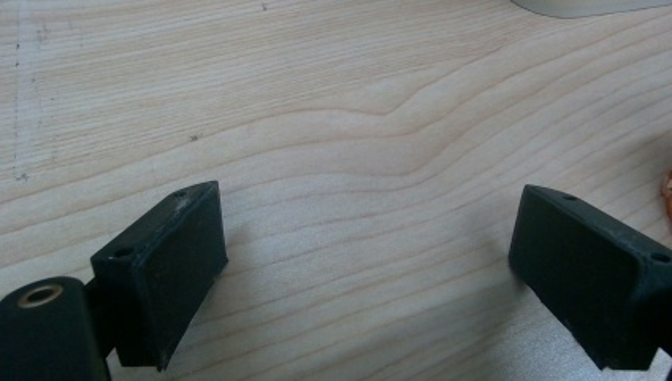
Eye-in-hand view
### camera to the point at 637,69 distance pls
I need it in millimeters. Return JSON.
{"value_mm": 133}

### Depth to the point at 604,259, please. I need it in millimeters. Return JSON.
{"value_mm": 65}

### Which of the point at 544,197 or the point at 95,235 is the shorter distance from the camera? Return JSON.
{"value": "point at 544,197"}

### Give the depth of the point at 381,140 relative to the camera. I need it in millimeters. Return JSON.
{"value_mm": 119}

